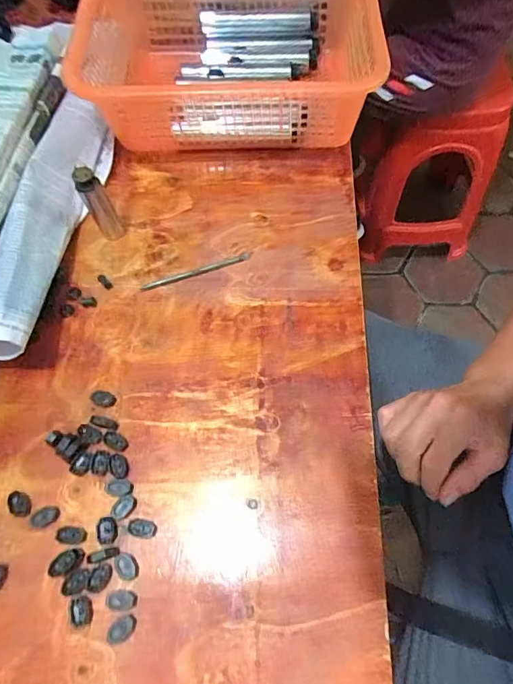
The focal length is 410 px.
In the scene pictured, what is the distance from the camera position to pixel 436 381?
46.5 cm

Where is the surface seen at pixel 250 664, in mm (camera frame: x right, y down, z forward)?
(-5, 241, 284)

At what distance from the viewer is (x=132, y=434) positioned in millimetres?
377

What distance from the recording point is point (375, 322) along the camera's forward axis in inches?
20.59

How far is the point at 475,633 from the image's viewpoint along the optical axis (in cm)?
35.8

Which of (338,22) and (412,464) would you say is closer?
(412,464)

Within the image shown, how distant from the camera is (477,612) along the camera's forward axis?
367 millimetres

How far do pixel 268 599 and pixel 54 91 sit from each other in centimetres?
57.4

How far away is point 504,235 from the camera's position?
1289 mm

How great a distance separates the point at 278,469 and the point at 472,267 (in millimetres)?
1078

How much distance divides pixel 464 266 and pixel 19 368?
1160 mm

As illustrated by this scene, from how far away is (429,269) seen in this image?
120.2 centimetres

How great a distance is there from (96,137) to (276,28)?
0.888 ft

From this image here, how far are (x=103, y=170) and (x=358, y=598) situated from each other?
526 mm

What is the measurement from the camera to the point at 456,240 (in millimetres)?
1163

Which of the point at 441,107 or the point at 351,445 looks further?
the point at 441,107

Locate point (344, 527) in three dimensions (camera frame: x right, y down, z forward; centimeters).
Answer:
(7.3, 15.5, 32.3)

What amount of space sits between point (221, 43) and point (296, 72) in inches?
4.04

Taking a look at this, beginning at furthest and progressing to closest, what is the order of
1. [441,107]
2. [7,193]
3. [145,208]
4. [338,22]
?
[441,107]
[338,22]
[145,208]
[7,193]

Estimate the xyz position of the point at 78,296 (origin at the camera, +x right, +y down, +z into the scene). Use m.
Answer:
(-0.179, -0.043, 0.449)

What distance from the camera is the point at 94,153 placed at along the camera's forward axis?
1.714ft

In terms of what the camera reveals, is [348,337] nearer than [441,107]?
Yes

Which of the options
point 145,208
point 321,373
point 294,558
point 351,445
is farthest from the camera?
point 145,208
